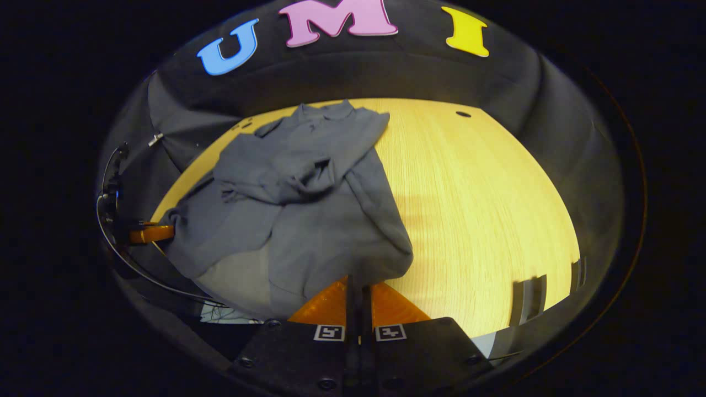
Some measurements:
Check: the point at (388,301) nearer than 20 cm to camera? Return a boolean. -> True
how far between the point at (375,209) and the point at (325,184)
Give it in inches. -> About 2.9 in.
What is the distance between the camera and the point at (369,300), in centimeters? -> It's 10.3 cm away.
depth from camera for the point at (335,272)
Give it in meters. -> It's 0.172 m away.
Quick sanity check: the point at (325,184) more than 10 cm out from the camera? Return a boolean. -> True
